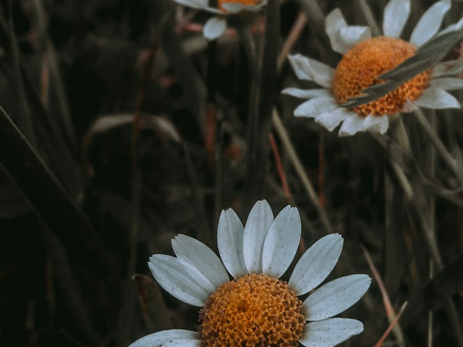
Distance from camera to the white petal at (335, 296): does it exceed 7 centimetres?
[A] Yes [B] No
A
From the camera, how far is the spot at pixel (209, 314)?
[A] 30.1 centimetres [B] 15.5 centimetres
B
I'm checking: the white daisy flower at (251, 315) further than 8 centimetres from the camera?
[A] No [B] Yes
B
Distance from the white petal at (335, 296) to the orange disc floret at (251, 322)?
1.1 centimetres
